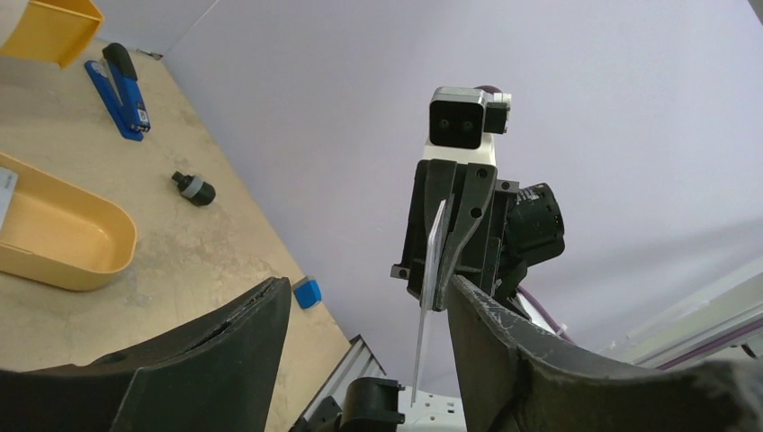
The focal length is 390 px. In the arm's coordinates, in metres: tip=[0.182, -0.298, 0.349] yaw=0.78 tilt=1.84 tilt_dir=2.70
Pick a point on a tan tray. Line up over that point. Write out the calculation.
Tan tray: pixel (67, 231)
Going straight down, the gripper lands: below the image
Gap right in the image: about -0.144 m
Gap up in the image: about 0.254 m
Image right, in the arm's axes = (cos(yaw), sin(yaw)) = (cos(0.78), sin(0.78)) = (0.711, 0.703)
Image up, in the arm's axes = (-sin(yaw), cos(yaw)) = (-0.703, 0.711)
Move = gap right * image right + gap up * image up = -0.144 * (0.711, 0.703) + 0.254 * (-0.703, 0.711) = (-0.281, 0.079) m
New position = tip + move = (0.182, -0.298) + (-0.281, 0.079) = (-0.099, -0.219) m
Distance to move = sqrt((-0.281)^2 + 0.079^2) = 0.292 m
Lined up already (within 0.02 m)? 0.292 >= 0.02, so no
